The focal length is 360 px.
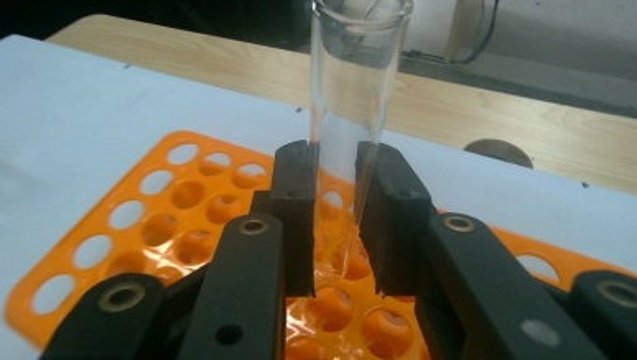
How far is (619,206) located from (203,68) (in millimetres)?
368

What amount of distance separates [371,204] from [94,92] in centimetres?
34.2

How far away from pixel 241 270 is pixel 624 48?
188.6 centimetres

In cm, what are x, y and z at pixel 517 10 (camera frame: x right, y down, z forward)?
(92.2, -78.7, 166.1)

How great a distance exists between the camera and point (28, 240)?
229mm

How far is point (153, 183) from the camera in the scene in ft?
0.620

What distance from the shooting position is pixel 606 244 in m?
0.199

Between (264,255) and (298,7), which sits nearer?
(264,255)

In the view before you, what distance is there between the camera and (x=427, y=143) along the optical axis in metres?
0.257

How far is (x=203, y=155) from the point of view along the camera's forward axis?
19.7 centimetres

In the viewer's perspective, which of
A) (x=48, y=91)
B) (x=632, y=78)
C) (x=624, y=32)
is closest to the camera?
(x=48, y=91)

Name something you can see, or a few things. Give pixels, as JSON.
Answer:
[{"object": "clear glass test tube", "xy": [354, 110]}]

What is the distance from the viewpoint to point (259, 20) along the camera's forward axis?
53.55 inches

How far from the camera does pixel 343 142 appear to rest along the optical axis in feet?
0.249

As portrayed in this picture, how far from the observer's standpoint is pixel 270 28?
1405mm

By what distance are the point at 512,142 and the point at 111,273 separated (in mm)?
278

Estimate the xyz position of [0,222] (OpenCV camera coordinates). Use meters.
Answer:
(-0.220, 0.030, 0.240)
